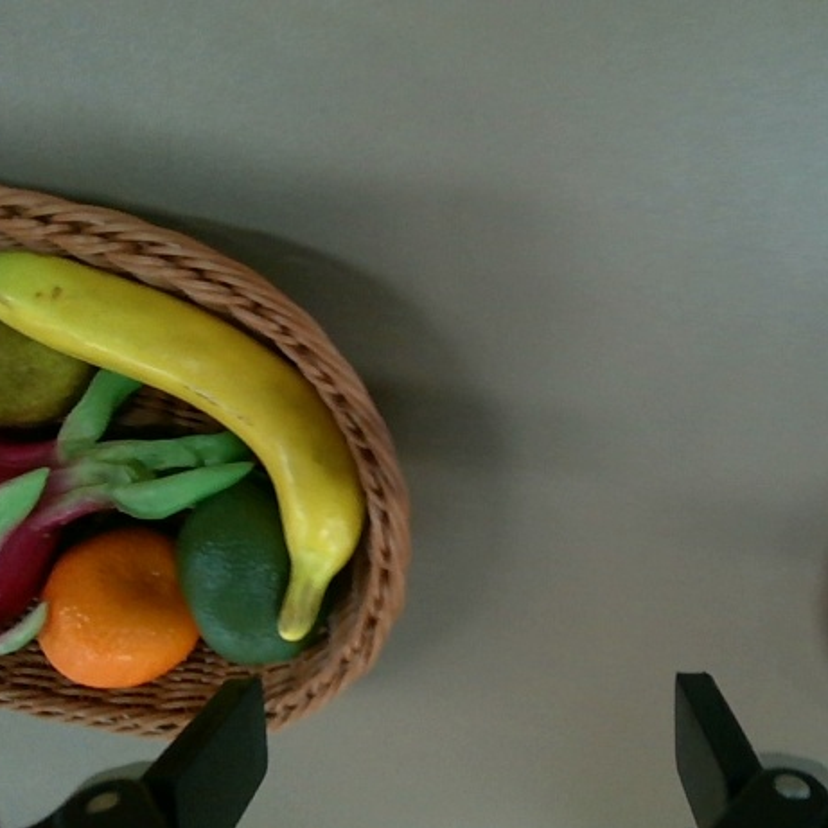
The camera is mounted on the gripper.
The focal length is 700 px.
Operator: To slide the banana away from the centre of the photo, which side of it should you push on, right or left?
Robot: Right
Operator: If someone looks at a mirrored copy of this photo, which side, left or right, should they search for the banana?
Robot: Right
